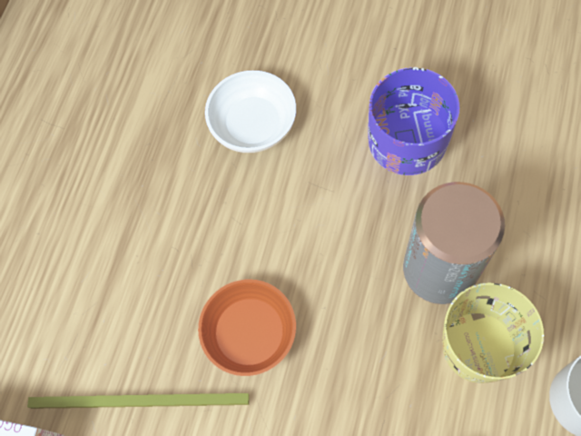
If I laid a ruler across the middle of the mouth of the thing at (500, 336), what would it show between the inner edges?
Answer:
about 0.073 m
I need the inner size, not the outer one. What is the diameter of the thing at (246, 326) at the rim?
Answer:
about 0.079 m
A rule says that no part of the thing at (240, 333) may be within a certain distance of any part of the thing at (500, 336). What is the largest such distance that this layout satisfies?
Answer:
about 0.122 m
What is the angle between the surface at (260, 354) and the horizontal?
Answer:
about 0 degrees
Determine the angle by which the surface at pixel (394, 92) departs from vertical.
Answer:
about 1 degree
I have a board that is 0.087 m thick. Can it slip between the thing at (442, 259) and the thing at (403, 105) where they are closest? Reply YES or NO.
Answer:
NO
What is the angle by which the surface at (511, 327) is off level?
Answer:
about 81 degrees
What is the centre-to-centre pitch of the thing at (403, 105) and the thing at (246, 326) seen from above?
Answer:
about 0.238 m
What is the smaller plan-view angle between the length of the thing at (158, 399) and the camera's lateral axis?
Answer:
about 0 degrees
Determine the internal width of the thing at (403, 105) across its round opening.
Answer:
about 0.075 m
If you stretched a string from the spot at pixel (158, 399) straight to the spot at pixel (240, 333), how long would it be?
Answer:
about 0.088 m
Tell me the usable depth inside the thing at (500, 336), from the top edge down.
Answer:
about 0.064 m
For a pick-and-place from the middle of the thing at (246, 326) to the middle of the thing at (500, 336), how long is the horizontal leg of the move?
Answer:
about 0.198 m
